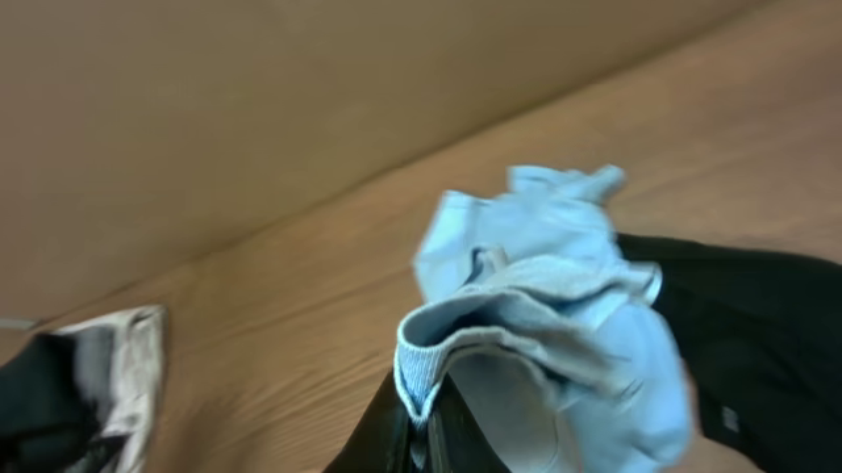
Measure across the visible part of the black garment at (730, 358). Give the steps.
True size ≈ 17.9 cm
Edge pixels: (730, 248), (730, 446)
Size in pixels = 446 - 248 = 198 px
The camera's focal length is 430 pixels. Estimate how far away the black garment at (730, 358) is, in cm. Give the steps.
Distance from the camera = focal length × true size / size in pixels = 430 × 17.9 / 198 = 38.9 cm
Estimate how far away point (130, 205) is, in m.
0.582
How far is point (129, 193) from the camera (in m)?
0.560
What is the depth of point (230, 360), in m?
0.646
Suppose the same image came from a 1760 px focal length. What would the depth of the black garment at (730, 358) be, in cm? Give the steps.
Distance from the camera = focal length × true size / size in pixels = 1760 × 17.9 / 198 = 159.1 cm
